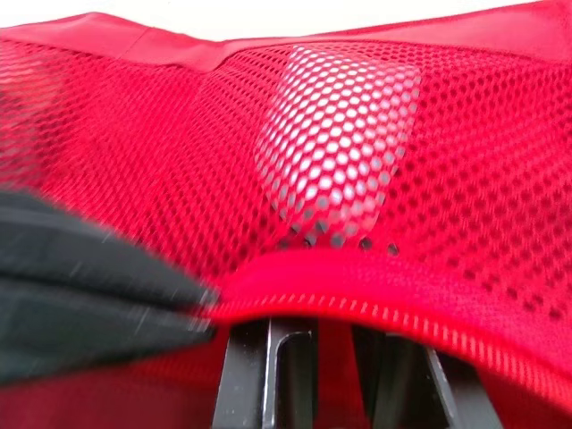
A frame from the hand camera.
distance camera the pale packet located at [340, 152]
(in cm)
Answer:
9.0 centimetres
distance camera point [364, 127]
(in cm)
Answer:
9.4 centimetres
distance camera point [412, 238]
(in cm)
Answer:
7.8 centimetres
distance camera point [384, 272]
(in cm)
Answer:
6.8 centimetres
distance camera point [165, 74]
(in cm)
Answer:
15.8 centimetres
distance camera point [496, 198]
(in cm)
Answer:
9.2 centimetres
